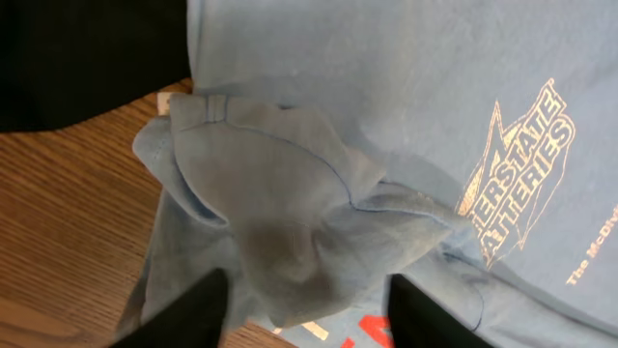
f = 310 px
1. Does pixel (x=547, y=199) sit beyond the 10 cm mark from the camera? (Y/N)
Y
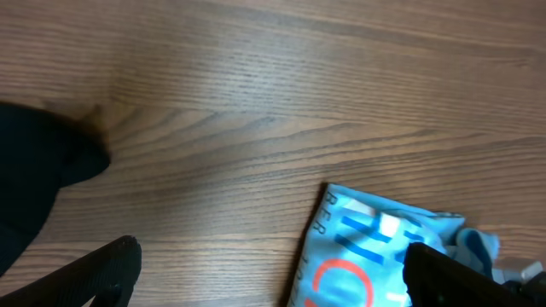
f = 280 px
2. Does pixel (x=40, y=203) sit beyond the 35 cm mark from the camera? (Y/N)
N
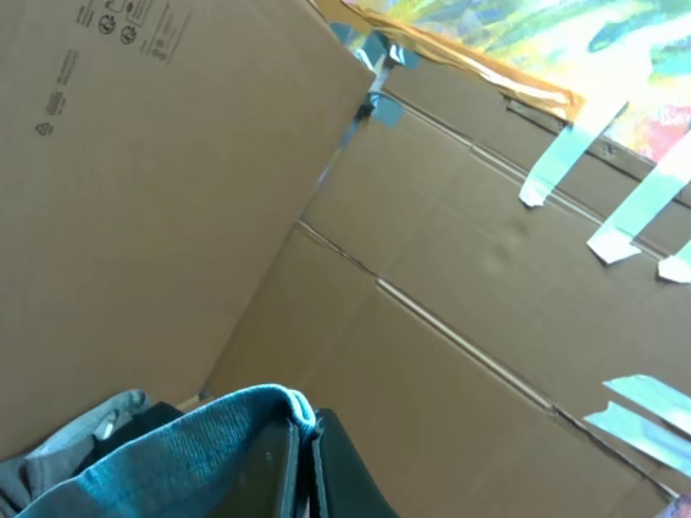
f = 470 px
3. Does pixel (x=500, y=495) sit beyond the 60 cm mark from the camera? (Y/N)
Y
